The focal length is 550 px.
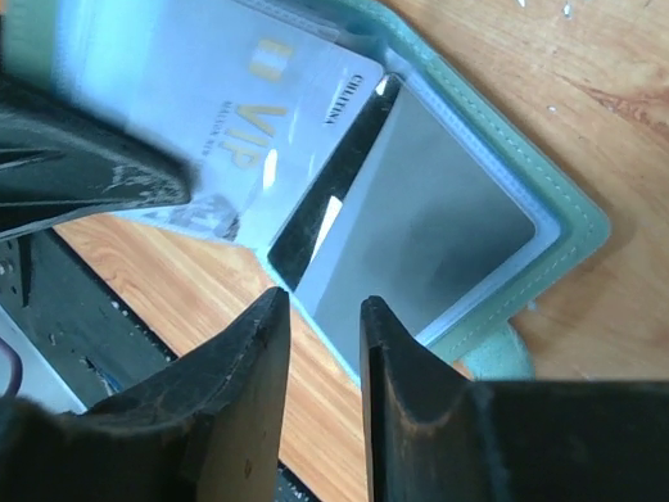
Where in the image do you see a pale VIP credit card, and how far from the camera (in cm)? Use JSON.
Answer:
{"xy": [231, 141], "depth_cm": 15.4}

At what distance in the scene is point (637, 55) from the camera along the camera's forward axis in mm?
108

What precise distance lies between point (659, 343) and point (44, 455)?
12.9 centimetres

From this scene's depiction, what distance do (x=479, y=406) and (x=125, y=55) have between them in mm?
128

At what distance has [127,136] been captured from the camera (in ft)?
0.495

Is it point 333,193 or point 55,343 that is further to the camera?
point 55,343

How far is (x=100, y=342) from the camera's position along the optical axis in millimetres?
328

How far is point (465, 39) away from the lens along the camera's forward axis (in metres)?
0.129

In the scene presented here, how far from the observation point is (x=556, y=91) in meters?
0.120

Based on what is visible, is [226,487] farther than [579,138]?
No

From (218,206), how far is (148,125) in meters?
0.035

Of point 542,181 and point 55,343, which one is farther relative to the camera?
point 55,343

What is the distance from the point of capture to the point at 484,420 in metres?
0.033

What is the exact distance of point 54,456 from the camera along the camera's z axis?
4.1 centimetres

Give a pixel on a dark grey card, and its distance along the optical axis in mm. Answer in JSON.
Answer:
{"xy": [424, 239], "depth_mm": 150}

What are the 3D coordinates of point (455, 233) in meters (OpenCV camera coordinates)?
(0.032, -0.005, 0.143)

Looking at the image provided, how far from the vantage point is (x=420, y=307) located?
15.9 centimetres

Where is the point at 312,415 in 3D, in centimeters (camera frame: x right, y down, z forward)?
(-0.9, 6.6, 22.3)

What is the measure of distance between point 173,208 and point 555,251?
0.112 m
